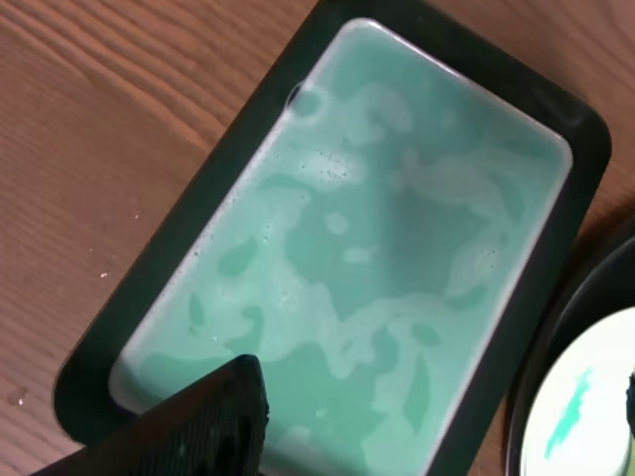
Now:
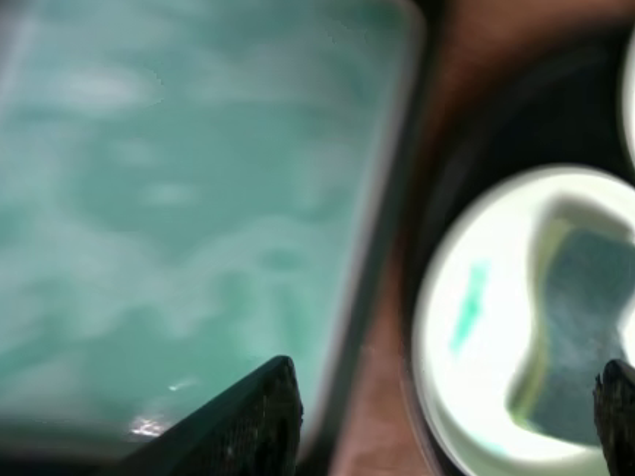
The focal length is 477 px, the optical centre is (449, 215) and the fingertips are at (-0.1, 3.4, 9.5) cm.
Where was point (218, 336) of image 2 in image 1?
[358, 384]
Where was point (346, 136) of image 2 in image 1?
[497, 243]
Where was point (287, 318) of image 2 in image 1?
[415, 384]
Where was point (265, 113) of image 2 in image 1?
[440, 211]
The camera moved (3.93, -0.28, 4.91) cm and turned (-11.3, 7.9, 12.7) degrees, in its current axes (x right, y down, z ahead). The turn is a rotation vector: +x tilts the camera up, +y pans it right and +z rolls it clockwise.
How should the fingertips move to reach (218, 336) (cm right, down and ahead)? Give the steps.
Match in image 1: (358, 384)
Lens distortion: small
With the camera's turn undone = (358, 384) rotated by (11.3, -7.9, -12.7) degrees = (324, 310)
Shift in x = 324 - 218 = 106 px
Pixels from centre = 324 - 449 = -125 px
Depth = (focal length * move right - pixels from centre * move ahead) / shift = (477 * 3.93 - (-125) * 4.91) / 106 = (1874.61 - (-613.75)) / 106 = 2488.36 / 106 = 23.5 cm
Right of the camera = (x - centre x) * depth / focal length = (218 - 449) * 23.5 / 477 = -11.4 cm
Down from the camera = (y - centre y) * depth / focal length = (336 - 215) * 23.5 / 477 = 6.0 cm
Offset = (right, down, depth) - fingertips = (-11.4, 6.0, 23.5) - (-0.1, 3.4, 9.5) = (-11.3, 2.6, 14.0) cm
Would the fingertips close on that exact spot? no
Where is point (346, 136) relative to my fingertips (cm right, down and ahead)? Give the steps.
Match in image 1: (497, 243)
Lens distortion: small
With the camera's turn undone = (497, 243) rotated by (11.3, -7.9, -12.7) degrees = (426, 145)
Shift in x = 426 - 346 = 80 px
Pixels from centre = 426 - 449 = -23 px
Depth = (focal length * move right - pixels from centre * move ahead) / shift = (477 * 3.93 - (-23) * 4.91) / 80 = (1874.61 - (-112.93)) / 80 = 1987.54 / 80 = 24.8 cm
Right of the camera = (x - centre x) * depth / focal length = (346 - 449) * 24.8 / 477 = -5.4 cm
Down from the camera = (y - centre y) * depth / focal length = (136 - 215) * 24.8 / 477 = -4.1 cm
Offset = (right, down, depth) - fingertips = (-5.4, -4.1, 24.8) - (-0.1, 3.4, 9.5) = (-5.3, -7.5, 15.3) cm
Would the fingertips close on that exact spot? no
